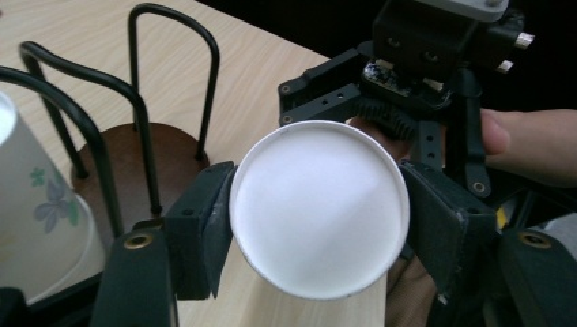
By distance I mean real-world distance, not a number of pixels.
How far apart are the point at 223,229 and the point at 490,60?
0.484ft

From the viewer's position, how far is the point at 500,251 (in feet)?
0.21

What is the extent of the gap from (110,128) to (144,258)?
248mm

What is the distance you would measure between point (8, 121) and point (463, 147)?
0.615ft

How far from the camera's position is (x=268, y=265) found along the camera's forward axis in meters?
0.08

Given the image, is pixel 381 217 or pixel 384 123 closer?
pixel 381 217

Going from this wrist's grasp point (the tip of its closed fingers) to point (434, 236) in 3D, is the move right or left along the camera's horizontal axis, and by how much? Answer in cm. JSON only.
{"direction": "right", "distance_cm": 2.9}

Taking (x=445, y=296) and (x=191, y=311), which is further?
(x=191, y=311)

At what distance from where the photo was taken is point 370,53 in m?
0.18

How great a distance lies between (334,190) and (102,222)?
0.20m

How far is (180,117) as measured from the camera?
31.5 cm

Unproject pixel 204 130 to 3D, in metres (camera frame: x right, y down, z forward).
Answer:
(-0.070, -0.028, 0.247)

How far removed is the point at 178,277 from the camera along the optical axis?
0.234 feet

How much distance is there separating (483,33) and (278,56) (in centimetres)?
35.7

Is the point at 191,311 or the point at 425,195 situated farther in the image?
the point at 191,311

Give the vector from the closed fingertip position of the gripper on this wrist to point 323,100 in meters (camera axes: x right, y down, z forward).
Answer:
(0.010, -0.043, 0.053)

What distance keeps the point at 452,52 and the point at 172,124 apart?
0.26 meters

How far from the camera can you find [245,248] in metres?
0.08

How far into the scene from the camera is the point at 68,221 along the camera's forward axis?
5.40 inches

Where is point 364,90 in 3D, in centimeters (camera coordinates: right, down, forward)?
(4.4, -4.3, 17.2)

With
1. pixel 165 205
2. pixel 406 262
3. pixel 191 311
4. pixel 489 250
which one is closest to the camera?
pixel 489 250

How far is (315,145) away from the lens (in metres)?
0.09

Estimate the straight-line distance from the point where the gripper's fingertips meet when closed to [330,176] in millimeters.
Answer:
28

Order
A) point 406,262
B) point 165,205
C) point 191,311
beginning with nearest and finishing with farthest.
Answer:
1. point 191,311
2. point 165,205
3. point 406,262

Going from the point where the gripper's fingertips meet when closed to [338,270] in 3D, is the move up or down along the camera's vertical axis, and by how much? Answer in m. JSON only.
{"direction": "down", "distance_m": 0.022}

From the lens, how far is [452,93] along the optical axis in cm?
15.7

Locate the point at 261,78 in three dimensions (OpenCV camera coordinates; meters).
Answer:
(-0.037, -0.118, 0.407)
